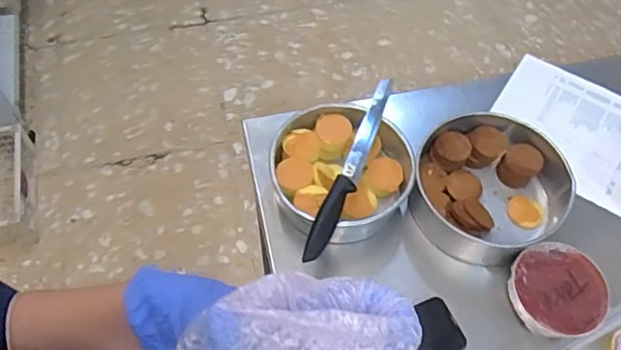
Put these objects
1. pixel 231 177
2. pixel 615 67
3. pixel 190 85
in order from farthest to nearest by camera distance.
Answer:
1. pixel 190 85
2. pixel 231 177
3. pixel 615 67

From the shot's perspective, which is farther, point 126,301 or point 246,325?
point 126,301

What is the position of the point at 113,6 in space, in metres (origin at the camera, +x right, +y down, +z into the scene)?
(-0.688, -0.591, 1.968)

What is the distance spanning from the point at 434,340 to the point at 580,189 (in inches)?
12.48

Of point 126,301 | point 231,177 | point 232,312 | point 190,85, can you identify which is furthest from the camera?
point 190,85

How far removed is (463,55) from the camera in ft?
6.133

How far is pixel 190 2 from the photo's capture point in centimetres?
197.9

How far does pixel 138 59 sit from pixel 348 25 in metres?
0.720

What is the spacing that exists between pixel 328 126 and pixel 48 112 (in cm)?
128.5

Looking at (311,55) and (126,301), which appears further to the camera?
(311,55)

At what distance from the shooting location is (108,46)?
190.2cm

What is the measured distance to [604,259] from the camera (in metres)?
0.848

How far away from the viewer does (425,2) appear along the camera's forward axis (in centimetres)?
202.8

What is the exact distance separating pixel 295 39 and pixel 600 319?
4.771 ft

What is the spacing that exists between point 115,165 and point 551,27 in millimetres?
1495

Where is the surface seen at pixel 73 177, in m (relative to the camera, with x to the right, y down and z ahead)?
(-0.687, 0.008, 1.631)

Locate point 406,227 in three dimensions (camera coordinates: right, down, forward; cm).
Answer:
(13.4, 7.4, 78.7)

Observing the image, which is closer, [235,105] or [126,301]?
[126,301]

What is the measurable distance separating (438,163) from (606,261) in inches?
12.10

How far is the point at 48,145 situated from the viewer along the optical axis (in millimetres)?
1674

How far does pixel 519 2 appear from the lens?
197.8 centimetres

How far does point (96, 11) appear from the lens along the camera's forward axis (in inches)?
76.68

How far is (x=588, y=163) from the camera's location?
2.733ft
